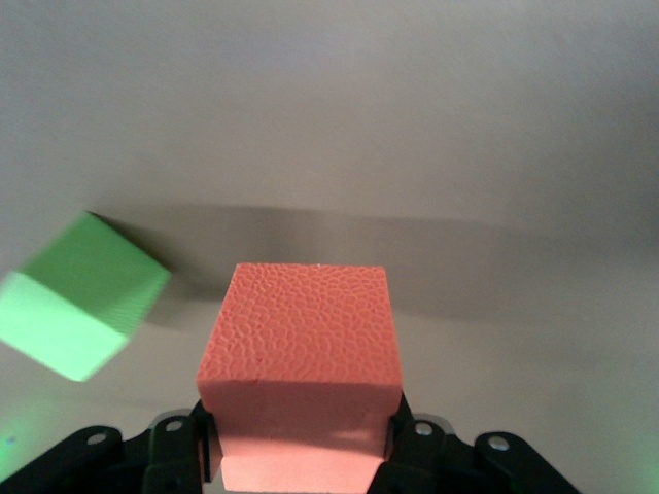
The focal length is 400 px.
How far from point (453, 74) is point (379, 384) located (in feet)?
0.478

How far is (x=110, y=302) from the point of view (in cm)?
21.4

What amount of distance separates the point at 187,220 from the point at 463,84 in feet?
0.545

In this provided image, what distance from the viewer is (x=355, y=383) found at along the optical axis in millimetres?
111

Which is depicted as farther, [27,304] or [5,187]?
[5,187]

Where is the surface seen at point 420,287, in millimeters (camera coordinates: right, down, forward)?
(55, 23, 252)

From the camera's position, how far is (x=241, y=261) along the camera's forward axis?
9.81 inches

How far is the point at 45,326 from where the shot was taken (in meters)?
0.207

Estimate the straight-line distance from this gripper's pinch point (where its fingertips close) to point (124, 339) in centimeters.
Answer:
11.1

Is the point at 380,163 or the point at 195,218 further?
the point at 195,218

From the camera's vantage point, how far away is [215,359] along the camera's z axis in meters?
0.115

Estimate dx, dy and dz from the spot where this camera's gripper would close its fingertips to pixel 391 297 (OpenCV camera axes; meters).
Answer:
(0.048, -0.032, 0.093)

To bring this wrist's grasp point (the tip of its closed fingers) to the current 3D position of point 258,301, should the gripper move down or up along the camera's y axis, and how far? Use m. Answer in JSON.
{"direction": "up", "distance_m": 0.045}

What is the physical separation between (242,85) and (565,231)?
0.627ft

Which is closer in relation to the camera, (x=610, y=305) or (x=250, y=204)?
(x=250, y=204)

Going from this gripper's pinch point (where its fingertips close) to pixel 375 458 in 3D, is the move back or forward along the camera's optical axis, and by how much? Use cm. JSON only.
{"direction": "back", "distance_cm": 3.5}

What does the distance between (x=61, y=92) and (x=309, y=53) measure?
12.6cm

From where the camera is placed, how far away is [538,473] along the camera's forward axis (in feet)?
0.310

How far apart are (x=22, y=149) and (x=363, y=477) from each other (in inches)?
9.34

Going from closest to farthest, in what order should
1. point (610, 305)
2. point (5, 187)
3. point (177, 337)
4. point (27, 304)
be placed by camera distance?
point (27, 304) → point (5, 187) → point (610, 305) → point (177, 337)

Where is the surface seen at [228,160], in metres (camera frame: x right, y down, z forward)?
(-0.056, -0.049, 0.212)

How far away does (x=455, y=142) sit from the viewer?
20.0 centimetres

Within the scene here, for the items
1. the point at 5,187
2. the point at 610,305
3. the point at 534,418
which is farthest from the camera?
the point at 534,418

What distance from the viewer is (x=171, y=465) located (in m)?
0.090

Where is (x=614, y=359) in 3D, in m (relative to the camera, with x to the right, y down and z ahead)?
(0.198, 0.076, 0.279)

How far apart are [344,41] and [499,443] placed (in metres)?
0.167

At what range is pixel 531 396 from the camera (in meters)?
0.305
